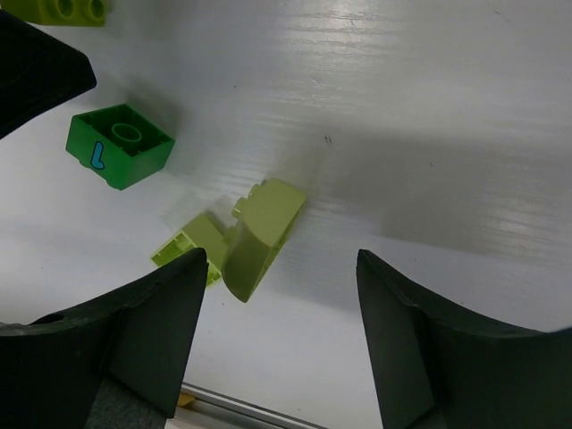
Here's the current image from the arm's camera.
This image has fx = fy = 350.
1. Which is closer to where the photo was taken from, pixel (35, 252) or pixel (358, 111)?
pixel (358, 111)
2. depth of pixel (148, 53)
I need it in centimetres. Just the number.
15.6
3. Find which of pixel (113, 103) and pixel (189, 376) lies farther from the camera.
pixel (189, 376)
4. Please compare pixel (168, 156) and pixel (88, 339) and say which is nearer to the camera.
pixel (88, 339)
